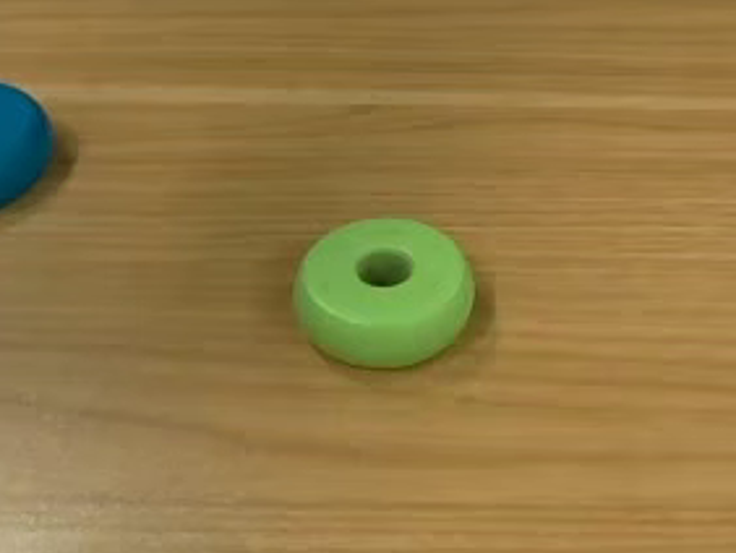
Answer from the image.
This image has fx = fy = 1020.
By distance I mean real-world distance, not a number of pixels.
distance between point 210,95 and point 58,147	6.2 centimetres.
point 656,507 z-depth	26.0 centimetres.
distance from camera to point 210,95	41.4 centimetres.
point 246,249 observed depth	34.3 centimetres.
